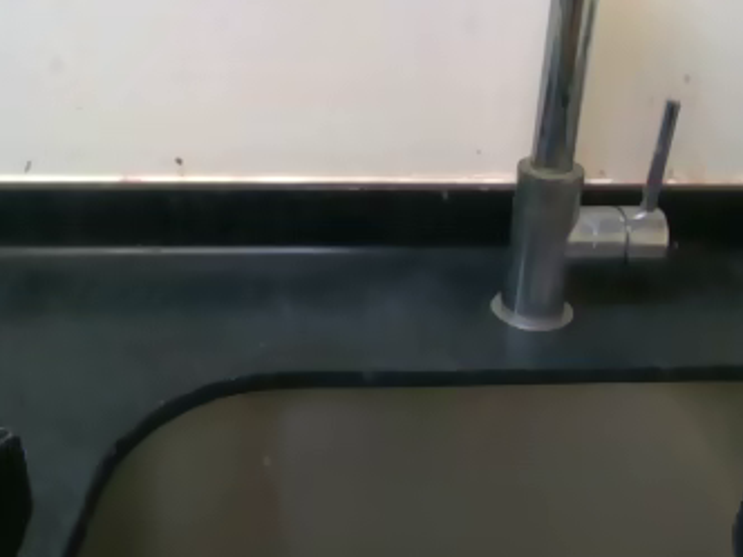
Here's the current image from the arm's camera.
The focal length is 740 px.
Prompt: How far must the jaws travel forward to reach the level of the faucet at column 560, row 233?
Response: I'd say 28.6 centimetres.

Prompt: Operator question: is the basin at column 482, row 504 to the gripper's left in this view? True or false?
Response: false

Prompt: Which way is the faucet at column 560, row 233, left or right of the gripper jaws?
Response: Right.

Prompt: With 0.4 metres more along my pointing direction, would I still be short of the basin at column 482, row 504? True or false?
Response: false

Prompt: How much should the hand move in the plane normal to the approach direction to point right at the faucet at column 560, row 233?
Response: Move 9.3 centimetres right and 12.0 centimetres down.

